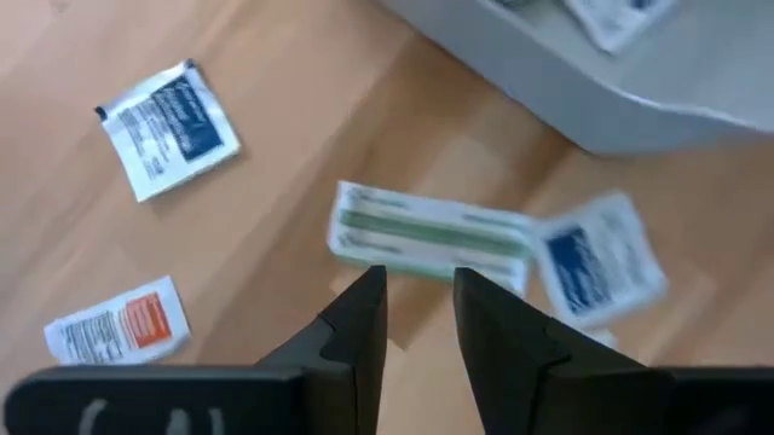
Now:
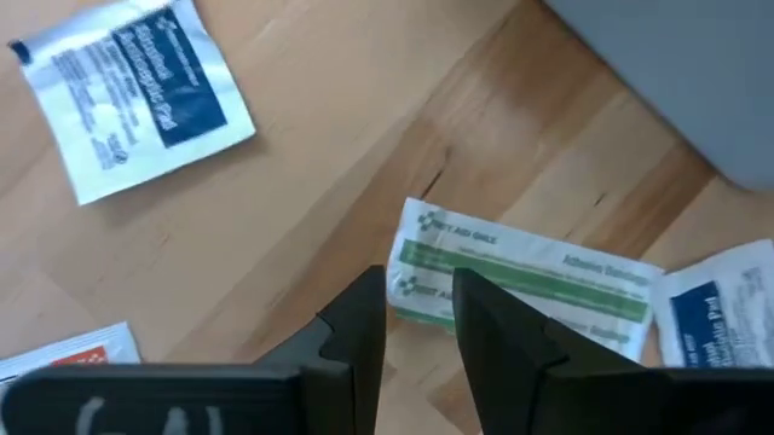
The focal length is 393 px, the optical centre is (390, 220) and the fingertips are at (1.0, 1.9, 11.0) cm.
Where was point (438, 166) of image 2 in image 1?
[364, 157]
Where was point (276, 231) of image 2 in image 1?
[259, 210]
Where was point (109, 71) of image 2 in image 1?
[150, 118]
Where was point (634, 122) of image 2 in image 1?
[507, 113]
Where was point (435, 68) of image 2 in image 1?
[355, 92]
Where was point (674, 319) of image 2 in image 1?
[550, 256]
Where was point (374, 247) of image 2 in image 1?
[322, 217]
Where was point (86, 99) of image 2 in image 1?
[138, 137]
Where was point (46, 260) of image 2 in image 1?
[120, 239]
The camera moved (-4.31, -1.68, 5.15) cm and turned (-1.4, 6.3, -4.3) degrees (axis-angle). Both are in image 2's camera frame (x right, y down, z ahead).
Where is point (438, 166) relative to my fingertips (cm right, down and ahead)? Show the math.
Match in image 1: (364, 157)
Lens distortion: small
Without the rotation = (364, 157) rotated by (1.4, -6.3, 4.3) degrees = (325, 143)
Disparity in x = 325 - 438 = -113 px
Pixels from centre = 325 - 390 = -65 px
Depth = (focal length * move right - pixels from centre * move ahead) / disparity = (393 * (-4.31) - (-65) * 5.15) / (-113) = (-1693.83 - (-334.75)) / (-113) = -1359.08 / (-113) = 12.0 cm
Right of the camera = (x - centre x) * depth / focal length = (438 - 390) * 12.0 / 393 = 1.5 cm
Down from the camera = (y - centre y) * depth / focal length = (166 - 220) * 12.0 / 393 = -1.6 cm
Offset = (right, down, depth) - fingertips = (1.5, -1.6, 12.0) - (1.0, 1.9, 11.0) = (0.5, -3.5, 1.0) cm
Is that point where the fingertips would close? no
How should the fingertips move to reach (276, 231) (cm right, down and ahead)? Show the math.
Match in image 1: (259, 210)
Lens distortion: small
Without the rotation = (259, 210) rotated by (1.4, -6.3, 4.3) degrees = (210, 188)
Disparity in x = 210 - 276 = -66 px
Pixels from centre = 210 - 390 = -180 px
Depth = (focal length * move right - pixels from centre * move ahead) / disparity = (393 * (-4.31) - (-180) * 5.15) / (-66) = (-1693.83 - (-927)) / (-66) = -766.83 / (-66) = 11.6 cm
Right of the camera = (x - centre x) * depth / focal length = (276 - 390) * 11.6 / 393 = -3.4 cm
Down from the camera = (y - centre y) * depth / focal length = (231 - 220) * 11.6 / 393 = 0.3 cm
Offset = (right, down, depth) - fingertips = (-3.4, 0.3, 11.6) - (1.0, 1.9, 11.0) = (-4.4, -1.6, 0.6) cm
Is that point where the fingertips would close? maybe
